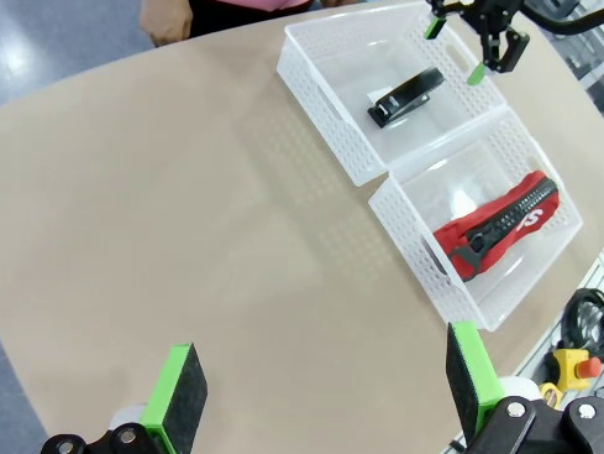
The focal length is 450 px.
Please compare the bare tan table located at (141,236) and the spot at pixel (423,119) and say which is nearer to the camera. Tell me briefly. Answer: Pretty sure it's the bare tan table located at (141,236).
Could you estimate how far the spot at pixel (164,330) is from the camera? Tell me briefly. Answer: 41.1 cm.
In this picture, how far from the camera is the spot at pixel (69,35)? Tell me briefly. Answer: 150.6 cm.
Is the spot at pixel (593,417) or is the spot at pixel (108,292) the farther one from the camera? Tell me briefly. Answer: The spot at pixel (108,292), by depth.
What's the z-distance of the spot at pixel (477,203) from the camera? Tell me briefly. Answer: Depth: 61.6 cm.
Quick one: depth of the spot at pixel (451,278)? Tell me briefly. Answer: Somewhere near 46.8 cm.
